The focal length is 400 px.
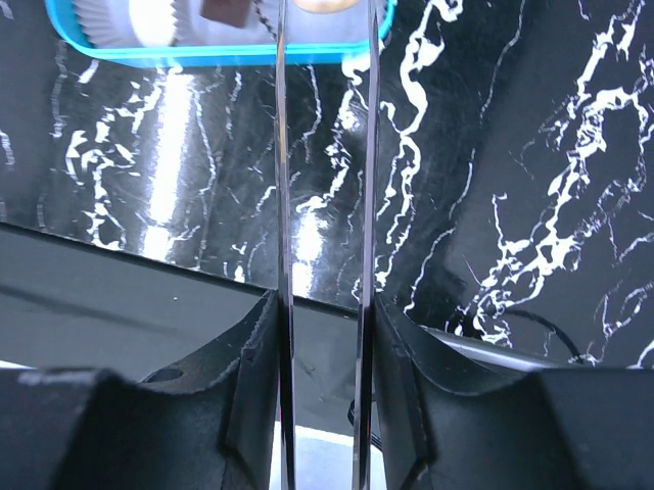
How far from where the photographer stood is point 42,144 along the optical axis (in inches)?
11.26

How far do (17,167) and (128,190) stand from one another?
80 mm

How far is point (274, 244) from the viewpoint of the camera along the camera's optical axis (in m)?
0.313

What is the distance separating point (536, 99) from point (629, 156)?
8.7 cm

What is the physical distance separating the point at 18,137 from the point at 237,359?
303mm

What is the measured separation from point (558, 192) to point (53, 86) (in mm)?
373

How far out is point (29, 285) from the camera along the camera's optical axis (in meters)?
0.318

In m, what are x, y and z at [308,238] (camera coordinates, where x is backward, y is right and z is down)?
(-0.312, -0.018, -0.009)

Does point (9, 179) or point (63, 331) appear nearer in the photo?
point (9, 179)

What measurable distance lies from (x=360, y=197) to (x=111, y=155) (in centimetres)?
18.4

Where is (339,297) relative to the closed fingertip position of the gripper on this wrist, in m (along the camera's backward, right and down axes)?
(-0.180, 0.009, 0.020)

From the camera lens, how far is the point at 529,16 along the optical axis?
26.5cm

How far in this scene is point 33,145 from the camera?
286mm

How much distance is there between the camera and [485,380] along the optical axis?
0.067 metres

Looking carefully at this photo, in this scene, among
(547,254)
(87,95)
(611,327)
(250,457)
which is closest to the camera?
(250,457)

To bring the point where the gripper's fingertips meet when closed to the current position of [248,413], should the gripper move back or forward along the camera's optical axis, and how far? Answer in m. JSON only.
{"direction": "back", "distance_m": 0.068}

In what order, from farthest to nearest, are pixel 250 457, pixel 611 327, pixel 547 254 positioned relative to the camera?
pixel 611 327, pixel 547 254, pixel 250 457

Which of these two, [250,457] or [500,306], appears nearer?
[250,457]

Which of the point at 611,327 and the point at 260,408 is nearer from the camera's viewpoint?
the point at 260,408

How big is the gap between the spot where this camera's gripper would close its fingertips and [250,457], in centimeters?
7.2

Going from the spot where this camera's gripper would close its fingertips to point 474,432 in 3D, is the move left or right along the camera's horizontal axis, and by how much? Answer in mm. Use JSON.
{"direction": "right", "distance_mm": 19}

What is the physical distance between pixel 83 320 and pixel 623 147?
1.458 ft

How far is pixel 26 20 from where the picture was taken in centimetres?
26.1

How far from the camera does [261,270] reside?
1.051ft

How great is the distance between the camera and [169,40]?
247 mm

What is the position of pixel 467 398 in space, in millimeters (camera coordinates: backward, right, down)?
(-43, 15, 16)

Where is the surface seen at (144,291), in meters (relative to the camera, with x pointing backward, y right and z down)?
(-0.322, -0.151, 0.034)
